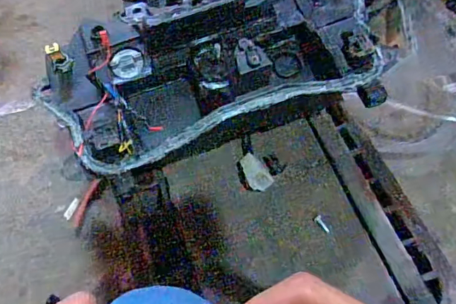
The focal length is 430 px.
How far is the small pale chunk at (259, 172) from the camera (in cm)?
39.7
